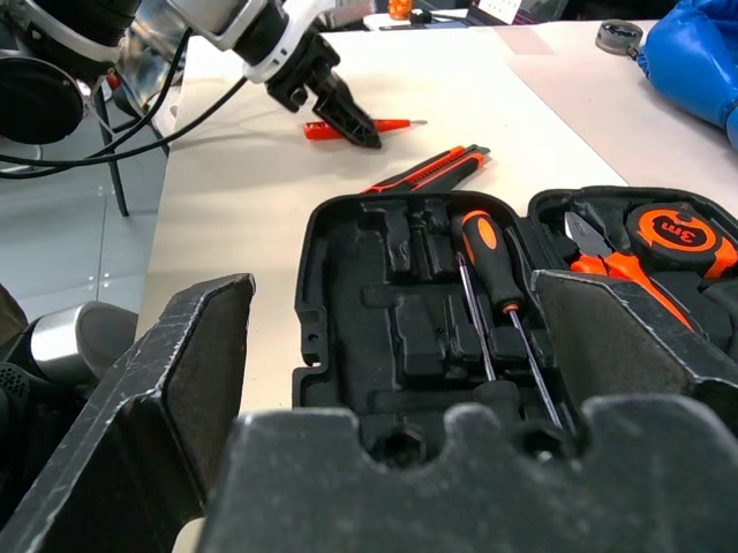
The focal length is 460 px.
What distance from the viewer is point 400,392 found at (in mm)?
234

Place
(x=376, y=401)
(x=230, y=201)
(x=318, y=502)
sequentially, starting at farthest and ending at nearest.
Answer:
(x=230, y=201), (x=376, y=401), (x=318, y=502)

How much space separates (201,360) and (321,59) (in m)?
0.347

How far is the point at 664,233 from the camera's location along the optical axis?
0.294 m

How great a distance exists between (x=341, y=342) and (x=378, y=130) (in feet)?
0.828

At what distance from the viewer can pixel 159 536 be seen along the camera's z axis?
0.202 ft

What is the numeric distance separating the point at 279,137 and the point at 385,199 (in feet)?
0.520

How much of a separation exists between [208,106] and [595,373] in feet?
1.535

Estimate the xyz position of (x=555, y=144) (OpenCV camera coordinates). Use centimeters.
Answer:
(18.3, -12.4, 43.1)

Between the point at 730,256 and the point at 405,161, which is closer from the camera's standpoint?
the point at 730,256

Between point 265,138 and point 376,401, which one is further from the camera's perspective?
point 265,138

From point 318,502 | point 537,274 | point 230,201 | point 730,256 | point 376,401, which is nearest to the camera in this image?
point 318,502

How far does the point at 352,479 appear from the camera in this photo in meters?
0.045

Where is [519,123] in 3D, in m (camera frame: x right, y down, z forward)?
(0.158, -0.152, 0.457)

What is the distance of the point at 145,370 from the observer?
60 millimetres

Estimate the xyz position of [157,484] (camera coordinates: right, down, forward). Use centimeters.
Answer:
(-2.8, 2.8, 6.1)

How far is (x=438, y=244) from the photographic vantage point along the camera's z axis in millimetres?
300

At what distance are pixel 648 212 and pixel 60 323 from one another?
47.5 centimetres

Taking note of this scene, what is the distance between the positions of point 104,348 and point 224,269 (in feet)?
0.610

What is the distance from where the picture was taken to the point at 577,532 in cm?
4.0

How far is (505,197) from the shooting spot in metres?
0.368

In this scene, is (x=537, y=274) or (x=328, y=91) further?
(x=328, y=91)

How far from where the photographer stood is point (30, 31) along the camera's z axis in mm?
284
